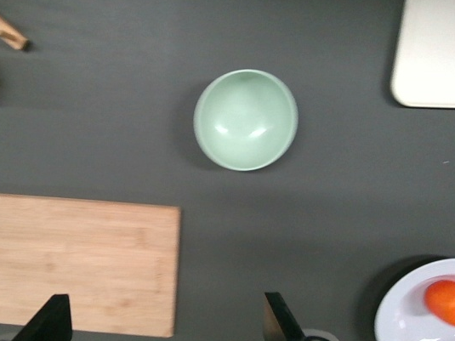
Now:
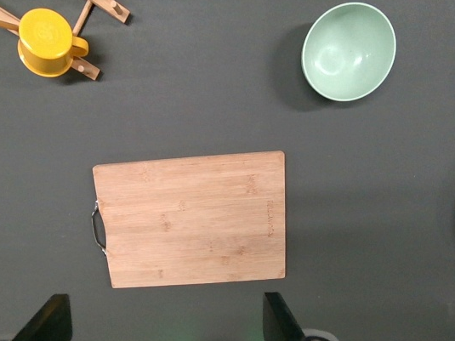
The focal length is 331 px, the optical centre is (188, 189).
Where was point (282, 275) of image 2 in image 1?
[169, 334]
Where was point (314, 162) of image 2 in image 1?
[211, 224]
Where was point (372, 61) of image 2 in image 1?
[276, 131]
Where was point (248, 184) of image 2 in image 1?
[138, 237]
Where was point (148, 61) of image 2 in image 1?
[44, 93]
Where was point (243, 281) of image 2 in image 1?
[128, 333]
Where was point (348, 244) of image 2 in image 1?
[240, 311]
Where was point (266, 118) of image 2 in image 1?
[164, 171]
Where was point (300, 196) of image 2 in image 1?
[194, 255]
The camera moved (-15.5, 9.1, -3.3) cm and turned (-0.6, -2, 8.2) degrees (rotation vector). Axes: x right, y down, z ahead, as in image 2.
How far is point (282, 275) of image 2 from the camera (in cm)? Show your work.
Same point in image 1: (169, 334)
Lens distortion: small
With the camera's turn undone = (169, 334) rotated by (0.6, 2, -8.2) degrees = (201, 330)
Disparity in x = 201 - 282 = -81 px
Pixels from centre = 201 - 188 = 13 px
Depth = (focal length * move right - pixels from centre * move ahead) / disparity = (331 * (-15.5) - 13 * (-3.3)) / (-81) = (-5130.5 - (-42.9)) / (-81) = -5087.6 / (-81) = 62.8 cm
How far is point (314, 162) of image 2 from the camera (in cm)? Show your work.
Same point in image 1: (211, 224)
Lens distortion: small
With the camera's turn undone = (211, 224) rotated by (0.6, 2, -8.2) degrees = (227, 216)
Disparity in x = 227 - 314 = -87 px
Pixels from centre = 227 - 188 = 39 px
Depth = (focal length * move right - pixels from centre * move ahead) / disparity = (331 * (-15.5) - 39 * (-3.3)) / (-87) = (-5130.5 - (-128.7)) / (-87) = -5001.8 / (-87) = 57.5 cm
